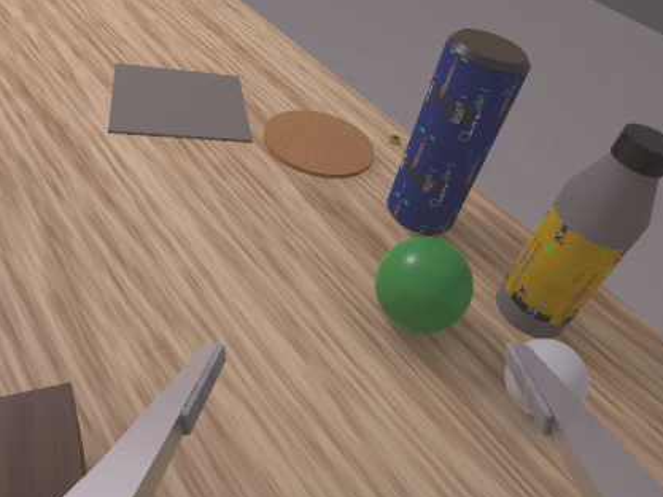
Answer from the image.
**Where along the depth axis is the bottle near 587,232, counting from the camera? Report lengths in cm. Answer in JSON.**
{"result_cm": 28.8}

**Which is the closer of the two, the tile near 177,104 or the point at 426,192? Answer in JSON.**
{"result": "point at 426,192"}

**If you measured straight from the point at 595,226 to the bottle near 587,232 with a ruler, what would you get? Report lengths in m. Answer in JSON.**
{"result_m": 0.006}

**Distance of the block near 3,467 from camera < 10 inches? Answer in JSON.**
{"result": true}

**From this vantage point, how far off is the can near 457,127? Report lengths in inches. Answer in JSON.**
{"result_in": 13.0}

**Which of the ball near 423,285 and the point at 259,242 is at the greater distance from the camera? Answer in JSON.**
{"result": "point at 259,242"}

